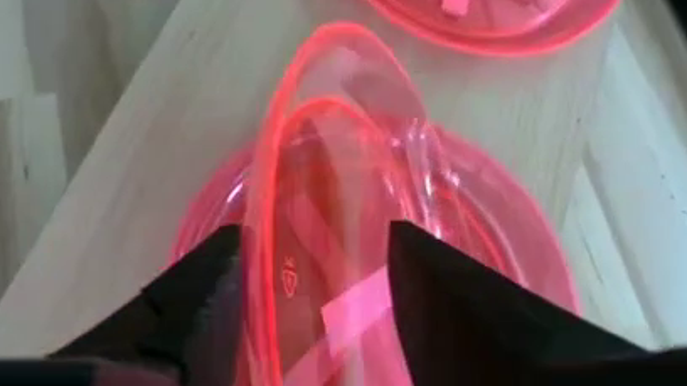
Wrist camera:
Query: How much more forward travel do the fingers need to be level with the tilted plate at (310, 219)?
[A] 0.10 metres [B] 0.15 metres [C] 0.22 metres
Result: [A]
